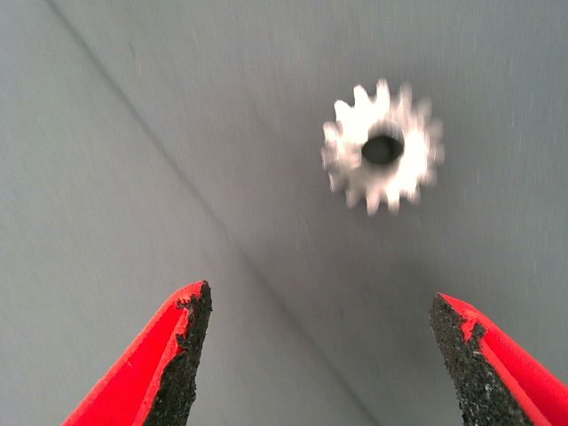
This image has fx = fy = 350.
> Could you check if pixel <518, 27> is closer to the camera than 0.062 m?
No.
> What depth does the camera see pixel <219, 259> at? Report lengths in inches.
Around 6.0 in.
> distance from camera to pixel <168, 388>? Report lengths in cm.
Depth: 6.6 cm.
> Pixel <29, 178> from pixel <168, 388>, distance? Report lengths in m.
Roughly 0.136 m.
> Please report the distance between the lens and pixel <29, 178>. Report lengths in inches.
I'd estimate 6.0 in.
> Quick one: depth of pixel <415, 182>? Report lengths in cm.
I'd say 13.6 cm.
